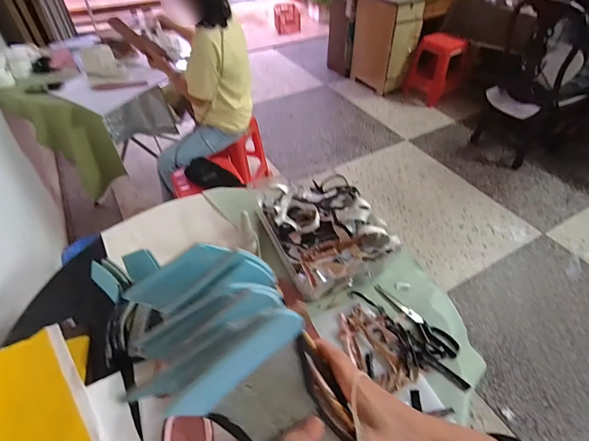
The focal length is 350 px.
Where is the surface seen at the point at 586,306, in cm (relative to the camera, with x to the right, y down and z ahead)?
(132.5, 39.0, 157.4)

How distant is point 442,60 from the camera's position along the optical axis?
2.517 metres

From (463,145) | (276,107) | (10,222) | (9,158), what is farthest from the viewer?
(276,107)

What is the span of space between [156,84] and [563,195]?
2.322 metres

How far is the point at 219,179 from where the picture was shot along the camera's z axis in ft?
4.797

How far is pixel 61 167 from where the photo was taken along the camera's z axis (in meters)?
2.132

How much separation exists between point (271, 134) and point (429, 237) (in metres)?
1.314

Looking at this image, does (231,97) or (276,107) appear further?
(276,107)

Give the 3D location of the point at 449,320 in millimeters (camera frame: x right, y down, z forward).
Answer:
(356, 230, 798)

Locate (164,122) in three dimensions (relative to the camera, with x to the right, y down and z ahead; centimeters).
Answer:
(-62.3, -47.0, 166.8)

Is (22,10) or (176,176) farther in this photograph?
(22,10)

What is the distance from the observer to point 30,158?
68.73 inches

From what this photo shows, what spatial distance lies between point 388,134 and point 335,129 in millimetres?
382

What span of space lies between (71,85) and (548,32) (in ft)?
7.746

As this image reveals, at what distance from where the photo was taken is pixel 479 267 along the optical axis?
170.1 cm

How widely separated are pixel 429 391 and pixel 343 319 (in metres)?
0.210

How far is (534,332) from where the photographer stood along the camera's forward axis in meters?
1.482

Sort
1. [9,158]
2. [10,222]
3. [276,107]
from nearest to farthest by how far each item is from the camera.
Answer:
[10,222]
[9,158]
[276,107]

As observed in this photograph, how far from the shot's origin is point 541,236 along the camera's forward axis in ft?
6.118

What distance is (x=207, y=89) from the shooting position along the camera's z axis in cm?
146.8

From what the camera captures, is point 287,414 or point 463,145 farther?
point 463,145

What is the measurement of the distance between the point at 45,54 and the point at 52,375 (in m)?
1.720

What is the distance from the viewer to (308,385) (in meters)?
0.256
